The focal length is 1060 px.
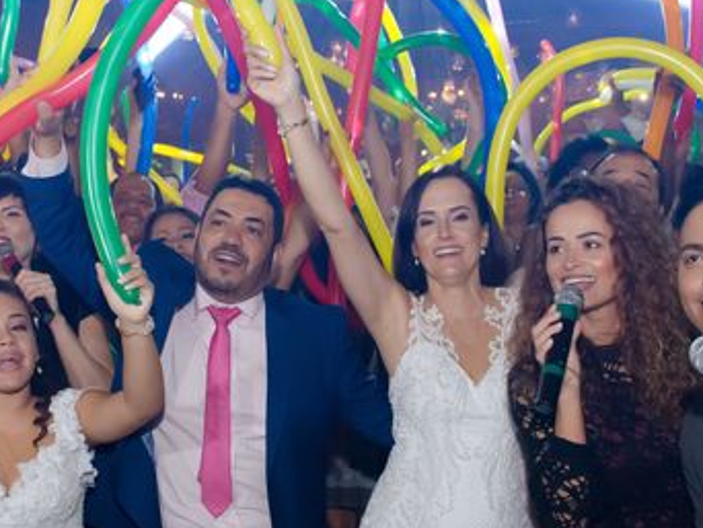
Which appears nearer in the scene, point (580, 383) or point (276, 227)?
point (580, 383)

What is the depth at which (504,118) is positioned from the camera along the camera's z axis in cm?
318

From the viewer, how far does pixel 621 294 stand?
2485 millimetres

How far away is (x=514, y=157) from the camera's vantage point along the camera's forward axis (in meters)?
4.14

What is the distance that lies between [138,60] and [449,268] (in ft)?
4.90

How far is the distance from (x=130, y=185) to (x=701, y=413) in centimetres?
289

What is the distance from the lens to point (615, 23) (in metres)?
12.8

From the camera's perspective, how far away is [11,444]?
2.55m

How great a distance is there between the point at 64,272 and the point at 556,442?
60.3 inches

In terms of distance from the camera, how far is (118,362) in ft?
10.1

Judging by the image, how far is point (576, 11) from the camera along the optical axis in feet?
42.1

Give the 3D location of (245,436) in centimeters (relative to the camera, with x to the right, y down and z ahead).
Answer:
(-28, 46, 277)

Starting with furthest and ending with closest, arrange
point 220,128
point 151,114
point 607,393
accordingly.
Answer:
point 151,114, point 220,128, point 607,393

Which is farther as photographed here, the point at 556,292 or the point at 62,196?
the point at 62,196

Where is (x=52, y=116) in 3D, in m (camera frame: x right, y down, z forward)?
(-0.80, -0.40, 2.79)

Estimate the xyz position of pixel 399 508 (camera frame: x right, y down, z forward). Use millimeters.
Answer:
(116, 587, 2525)

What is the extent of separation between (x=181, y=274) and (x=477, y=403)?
1026 mm

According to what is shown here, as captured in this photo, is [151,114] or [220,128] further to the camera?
[151,114]

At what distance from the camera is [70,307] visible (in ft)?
10.6

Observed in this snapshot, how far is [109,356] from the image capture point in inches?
121

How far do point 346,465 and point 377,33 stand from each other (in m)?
1.56

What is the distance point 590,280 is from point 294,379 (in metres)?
0.81

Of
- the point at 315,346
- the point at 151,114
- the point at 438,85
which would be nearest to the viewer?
the point at 315,346
